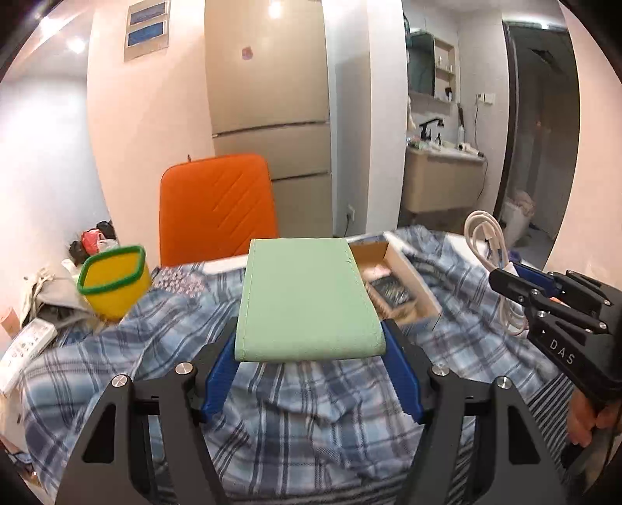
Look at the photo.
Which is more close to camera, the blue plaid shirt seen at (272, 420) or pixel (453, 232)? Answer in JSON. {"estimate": "blue plaid shirt seen at (272, 420)"}
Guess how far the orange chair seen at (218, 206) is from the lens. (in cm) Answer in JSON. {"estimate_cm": 61.2}
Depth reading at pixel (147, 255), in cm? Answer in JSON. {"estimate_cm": 149.6}
